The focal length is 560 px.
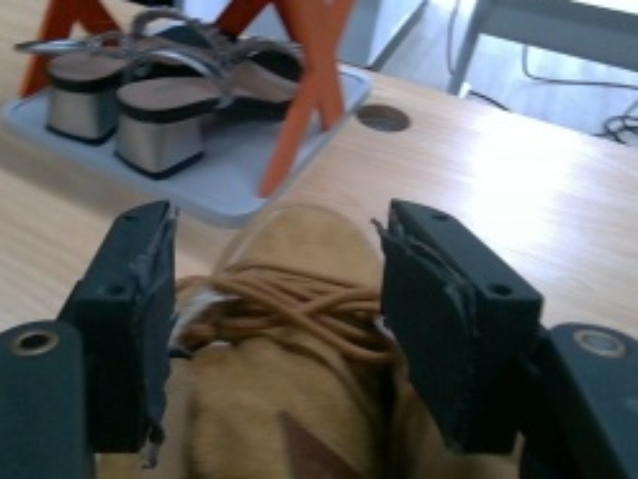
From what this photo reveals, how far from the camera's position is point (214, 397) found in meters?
0.167

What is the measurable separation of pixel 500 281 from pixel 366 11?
1.822 meters

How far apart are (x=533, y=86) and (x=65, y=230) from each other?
2.032 meters

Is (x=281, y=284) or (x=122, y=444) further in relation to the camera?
(x=281, y=284)

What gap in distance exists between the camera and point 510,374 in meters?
0.081

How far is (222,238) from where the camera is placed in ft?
1.202

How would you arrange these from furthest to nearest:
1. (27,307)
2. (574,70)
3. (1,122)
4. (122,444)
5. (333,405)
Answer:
(574,70), (1,122), (27,307), (333,405), (122,444)

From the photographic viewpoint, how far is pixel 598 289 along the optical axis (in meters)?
0.388

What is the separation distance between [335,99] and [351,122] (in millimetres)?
59

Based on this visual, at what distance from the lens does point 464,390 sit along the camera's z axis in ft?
0.267

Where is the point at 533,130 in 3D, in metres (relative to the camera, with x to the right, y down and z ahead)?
(0.191, -0.099, 0.534)

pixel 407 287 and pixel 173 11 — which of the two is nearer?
pixel 407 287

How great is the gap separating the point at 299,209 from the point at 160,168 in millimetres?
132

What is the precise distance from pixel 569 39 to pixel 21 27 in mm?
1537

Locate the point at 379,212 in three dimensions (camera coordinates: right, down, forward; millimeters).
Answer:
(42, -20, 412)

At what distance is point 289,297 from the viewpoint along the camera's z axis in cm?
20.8

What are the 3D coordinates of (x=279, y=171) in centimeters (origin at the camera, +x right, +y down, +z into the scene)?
(-2.8, -4.7, 38.6)

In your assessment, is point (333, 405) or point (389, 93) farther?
point (389, 93)

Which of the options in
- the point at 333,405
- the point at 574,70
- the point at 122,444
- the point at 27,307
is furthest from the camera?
the point at 574,70

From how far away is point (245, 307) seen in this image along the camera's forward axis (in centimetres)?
20.2

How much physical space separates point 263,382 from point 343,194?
0.254m

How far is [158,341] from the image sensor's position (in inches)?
3.37

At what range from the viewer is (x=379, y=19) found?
1.775 meters
